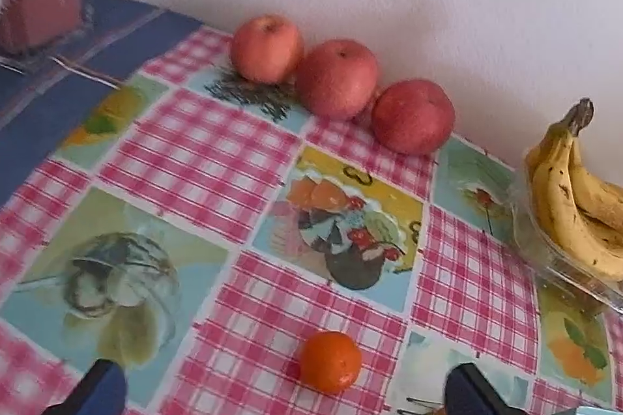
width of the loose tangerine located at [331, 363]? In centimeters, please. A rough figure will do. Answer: 4 centimeters
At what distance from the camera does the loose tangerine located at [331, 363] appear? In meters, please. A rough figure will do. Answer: 0.21 meters
